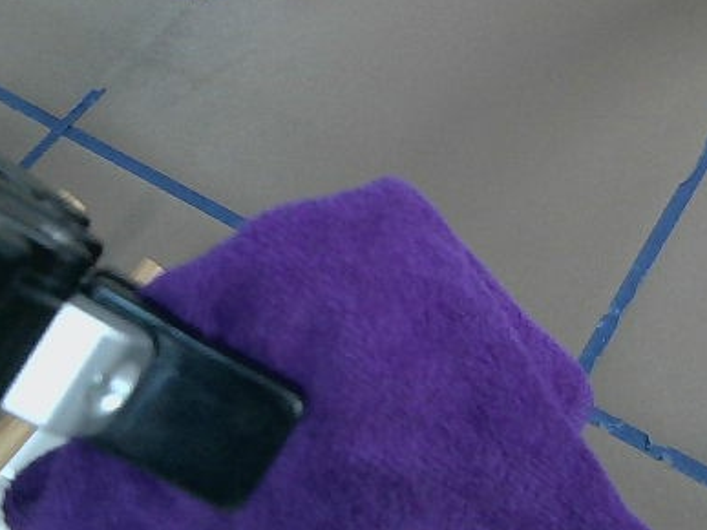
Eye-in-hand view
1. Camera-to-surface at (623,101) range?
22 inches.
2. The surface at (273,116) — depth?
23 inches.
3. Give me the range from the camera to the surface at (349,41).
24 inches.
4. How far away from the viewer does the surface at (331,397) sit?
5 inches.
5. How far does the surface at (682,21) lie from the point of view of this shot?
23 inches.
